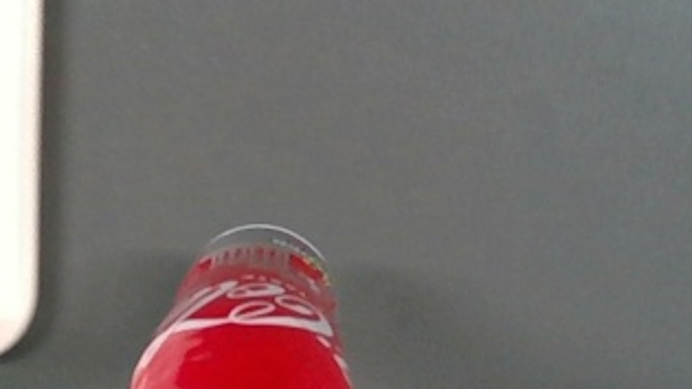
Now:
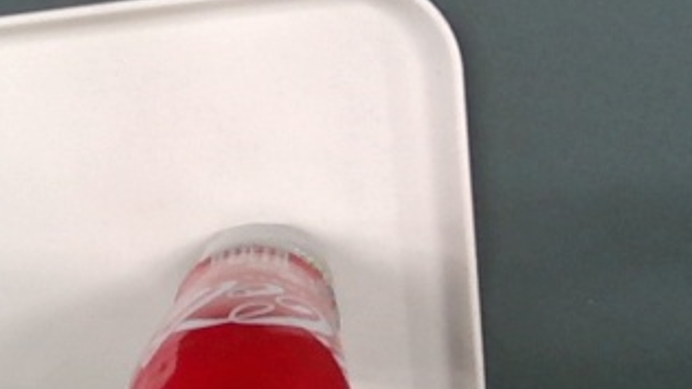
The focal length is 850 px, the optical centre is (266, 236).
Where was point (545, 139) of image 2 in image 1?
out of view
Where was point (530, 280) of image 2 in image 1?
[78, 10]
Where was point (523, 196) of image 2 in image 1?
out of view
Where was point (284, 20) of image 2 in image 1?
out of view
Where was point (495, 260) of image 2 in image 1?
out of view
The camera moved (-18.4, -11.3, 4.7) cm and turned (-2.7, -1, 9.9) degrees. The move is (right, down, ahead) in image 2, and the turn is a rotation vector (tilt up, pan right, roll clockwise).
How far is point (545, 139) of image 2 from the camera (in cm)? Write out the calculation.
In image 1: out of view, so can't triangulate
Depth by eye ≈ 29.4 cm
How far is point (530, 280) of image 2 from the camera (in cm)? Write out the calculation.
In image 1: (78, 10)
Lens distortion: small
Corrected for the turn = (78, 10) rotated by (2.7, 1, -9.9) degrees = (51, 3)
Parallax in x = 51 - 530 = -479 px
Pixels from centre = 51 - 266 = -215 px
Depth = (focal length * move right - pixels from centre * move ahead) / parallax = (850 * (-18.4) - (-215) * 4.7) / (-479) = (-15640 - (-1010.5)) / (-479) = -14629.5 / (-479) = 30.5 cm
